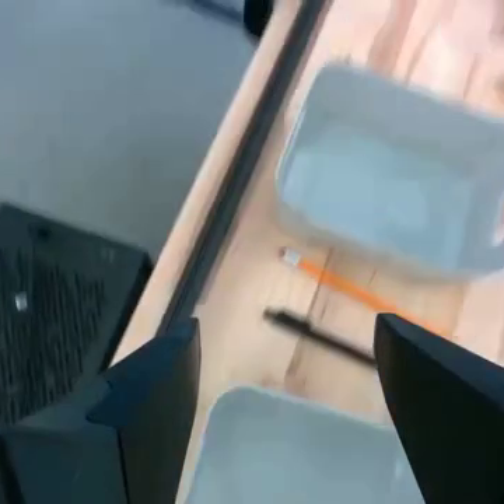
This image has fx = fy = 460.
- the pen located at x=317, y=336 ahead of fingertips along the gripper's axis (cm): 25.7
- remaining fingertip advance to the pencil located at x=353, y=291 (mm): 282
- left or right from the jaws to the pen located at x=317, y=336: right
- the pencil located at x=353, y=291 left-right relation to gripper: right
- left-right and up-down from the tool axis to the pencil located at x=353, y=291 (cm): 8.8 right, then 11.6 down
